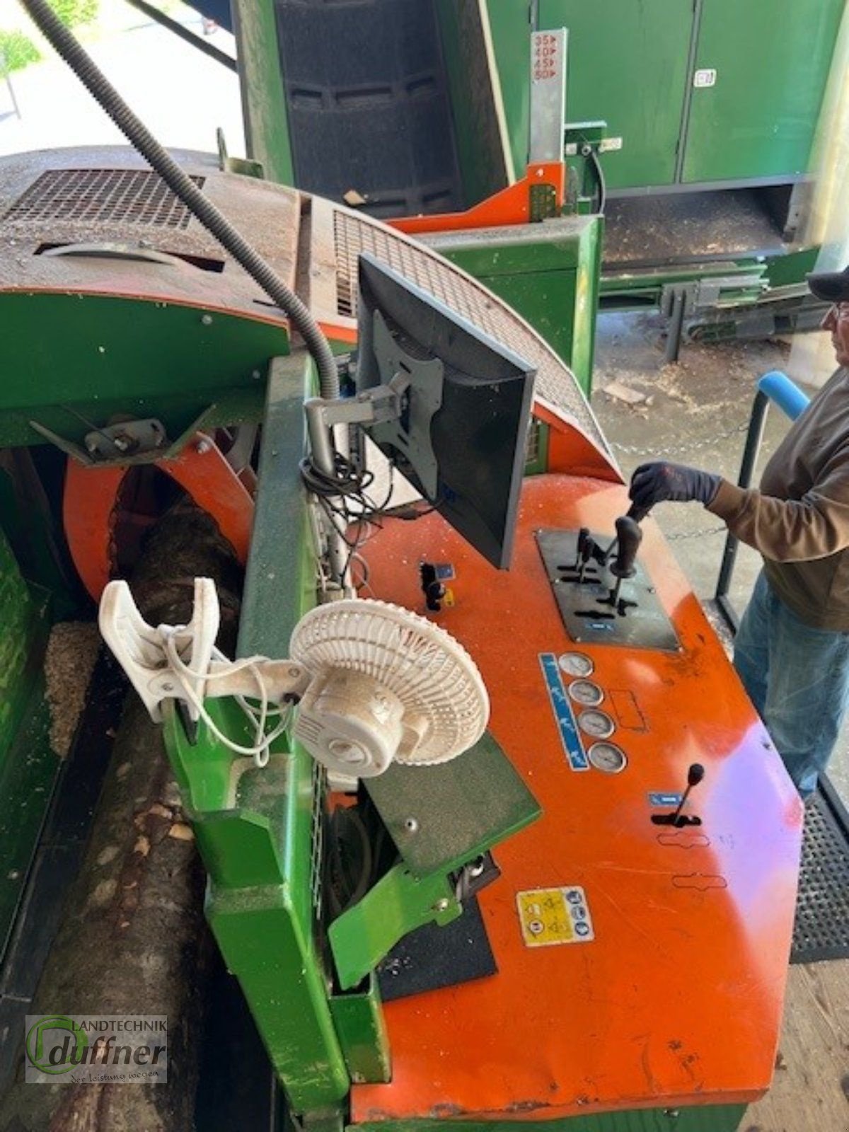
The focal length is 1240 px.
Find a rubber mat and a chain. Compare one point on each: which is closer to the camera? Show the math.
Rubber mat: pixel (439, 956), depth ~ 189.4 cm
Chain: pixel (684, 446), depth ~ 449.1 cm
Compare the depths: 189.4 < 449.1
Closer: rubber mat
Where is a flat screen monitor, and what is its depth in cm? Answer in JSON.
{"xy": [447, 407], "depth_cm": 168.6}
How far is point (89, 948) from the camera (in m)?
1.893
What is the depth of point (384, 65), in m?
4.192
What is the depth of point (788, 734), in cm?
279.1
